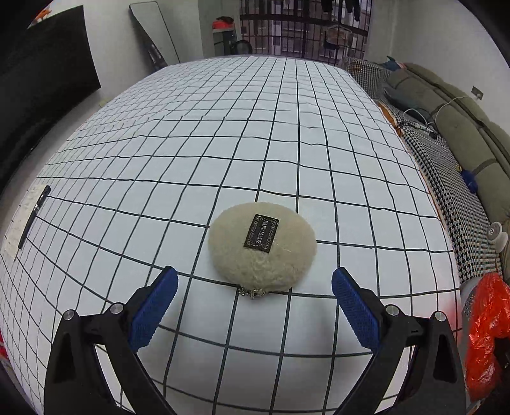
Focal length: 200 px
d(the round cream fleece pouch at pixel 263,247, the white black-grid cloth at pixel 200,139) (centimetres)	21
the round cream fleece pouch at pixel 263,247 real width (centimetres)	7
the round cream fleece pouch at pixel 263,247 depth (from camera) (centimetres)	11
camera-to-white black-grid cloth at pixel 200,139 distance (centimetres)	25
